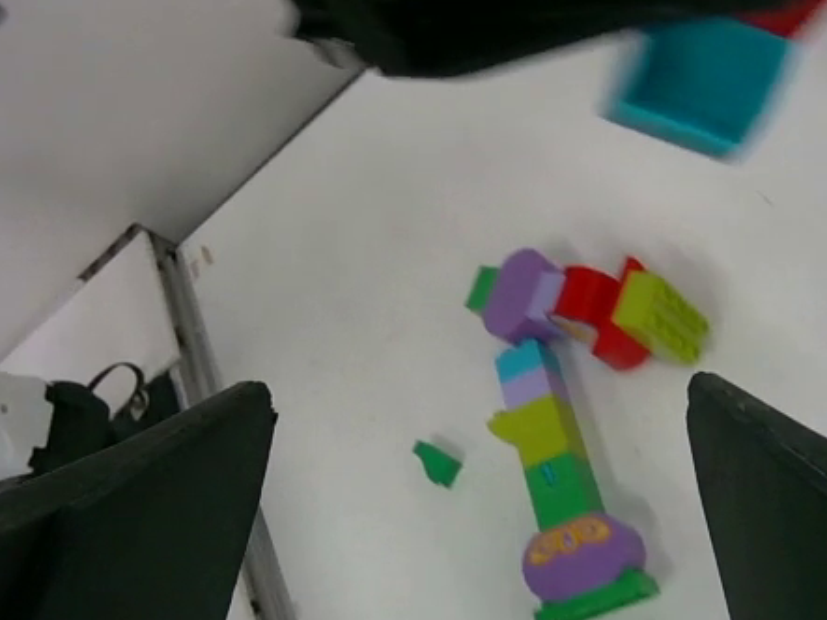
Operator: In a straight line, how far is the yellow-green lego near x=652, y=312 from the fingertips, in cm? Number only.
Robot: 26.3
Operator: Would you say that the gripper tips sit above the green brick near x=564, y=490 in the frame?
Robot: yes
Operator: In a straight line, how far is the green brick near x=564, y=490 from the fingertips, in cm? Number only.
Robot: 28.6
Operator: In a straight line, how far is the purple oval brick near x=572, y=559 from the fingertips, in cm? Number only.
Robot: 28.2
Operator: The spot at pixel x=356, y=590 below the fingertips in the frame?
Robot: yes
